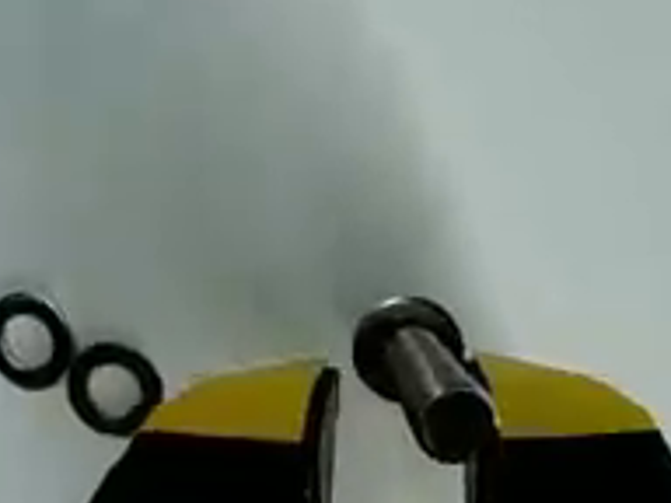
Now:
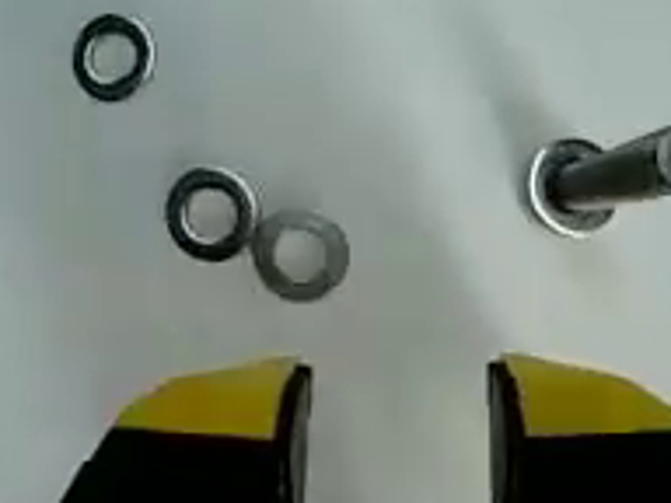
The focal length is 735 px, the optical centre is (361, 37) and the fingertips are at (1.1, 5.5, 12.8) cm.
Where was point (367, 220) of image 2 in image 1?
[179, 332]
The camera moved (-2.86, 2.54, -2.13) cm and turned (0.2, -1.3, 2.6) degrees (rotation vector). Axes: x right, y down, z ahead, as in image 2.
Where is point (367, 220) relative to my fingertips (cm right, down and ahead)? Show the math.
Match in image 1: (179, 332)
Lens distortion: too large to triangulate
Depth ≈ 14.8 cm
Right of the camera = (x − centre x) × depth / focal length = (367 − 361) × 14.8 / 735 = 0.1 cm
Down from the camera = (y − centre y) × depth / focal length = (220 − 37) × 14.8 / 735 = 3.7 cm
Offset = (right, down, depth) − fingertips = (0.1, 3.7, 14.8) − (1.1, 5.5, 12.8) = (-1.0, -1.8, 2.0) cm
Between the fingers? no
